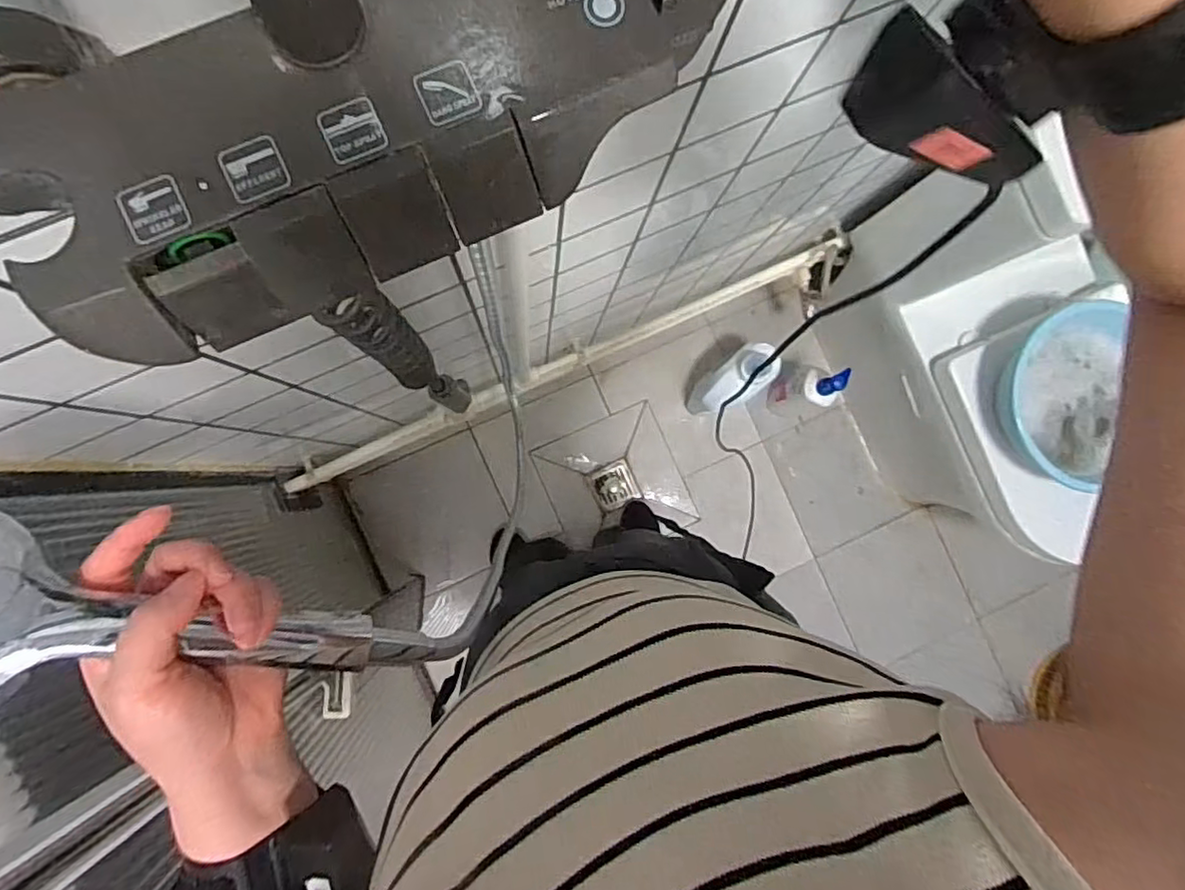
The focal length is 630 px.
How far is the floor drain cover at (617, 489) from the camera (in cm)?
142.1
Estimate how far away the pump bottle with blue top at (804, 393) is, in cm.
132.3
